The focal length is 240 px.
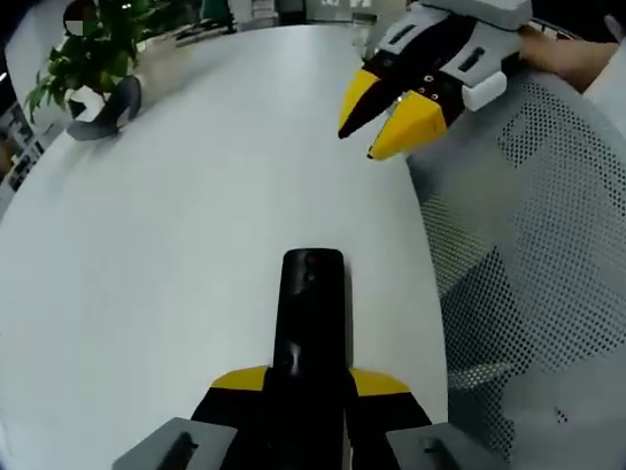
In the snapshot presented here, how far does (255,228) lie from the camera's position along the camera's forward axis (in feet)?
0.58

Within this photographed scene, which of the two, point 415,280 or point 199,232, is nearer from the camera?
point 415,280

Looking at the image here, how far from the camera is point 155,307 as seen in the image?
143 mm

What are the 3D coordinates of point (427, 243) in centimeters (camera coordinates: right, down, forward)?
(8.5, 0.5, 16.6)

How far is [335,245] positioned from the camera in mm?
168

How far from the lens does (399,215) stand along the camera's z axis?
181mm

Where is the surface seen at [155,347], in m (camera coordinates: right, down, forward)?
(-0.107, 0.075, 0.127)

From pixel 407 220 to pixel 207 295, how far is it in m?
0.16

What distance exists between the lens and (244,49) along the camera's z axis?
557mm

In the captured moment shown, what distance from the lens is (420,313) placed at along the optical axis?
138 millimetres

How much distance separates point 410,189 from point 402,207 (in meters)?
0.03

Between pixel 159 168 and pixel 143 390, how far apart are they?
22.7cm

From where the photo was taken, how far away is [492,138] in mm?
148

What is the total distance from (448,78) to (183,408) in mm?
246

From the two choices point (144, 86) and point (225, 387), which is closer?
point (225, 387)

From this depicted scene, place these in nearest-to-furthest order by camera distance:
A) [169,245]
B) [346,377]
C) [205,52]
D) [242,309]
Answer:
1. [346,377]
2. [242,309]
3. [169,245]
4. [205,52]

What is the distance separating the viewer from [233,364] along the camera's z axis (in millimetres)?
124
